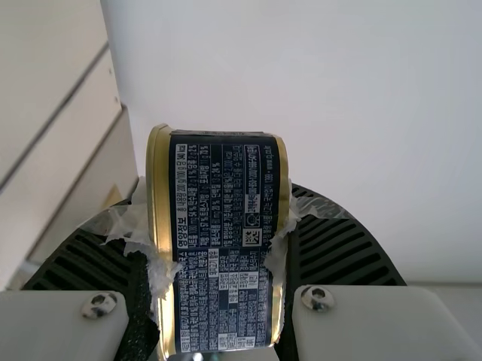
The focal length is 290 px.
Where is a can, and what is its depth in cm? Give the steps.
Pixel: (218, 184)
Opposite edges: (154, 242), (273, 235)
Apparent size = √((273 - 154)² + (242 - 235)²) = 119 px
Real size ≈ 4.0 cm
Depth = focal length × real size / apparent size = 290 × 4.0 / 119 = 9.7 cm
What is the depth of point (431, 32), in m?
0.55
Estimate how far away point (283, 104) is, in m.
0.70
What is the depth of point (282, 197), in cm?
10.0
